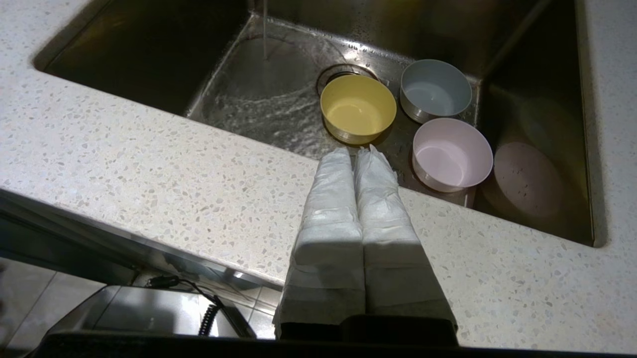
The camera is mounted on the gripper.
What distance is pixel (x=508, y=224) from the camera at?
About 23.0 cm
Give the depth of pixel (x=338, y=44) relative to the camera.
About 60.4 cm
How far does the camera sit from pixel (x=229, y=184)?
About 22.4 cm
